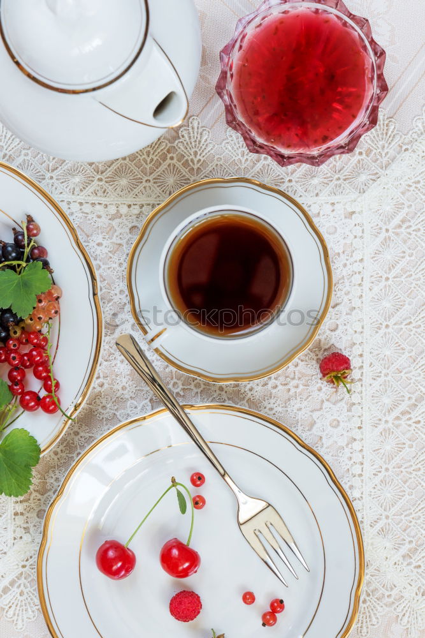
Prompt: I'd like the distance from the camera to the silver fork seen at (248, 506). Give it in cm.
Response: Approx. 46.3 centimetres

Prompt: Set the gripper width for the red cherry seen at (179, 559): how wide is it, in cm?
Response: Approx. 2.4 centimetres

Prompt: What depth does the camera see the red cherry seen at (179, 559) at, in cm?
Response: Approx. 45.1 centimetres

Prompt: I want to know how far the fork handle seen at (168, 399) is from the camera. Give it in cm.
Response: Approx. 45.0 centimetres

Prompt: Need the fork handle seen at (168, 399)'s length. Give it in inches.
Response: Approx. 4.4 inches

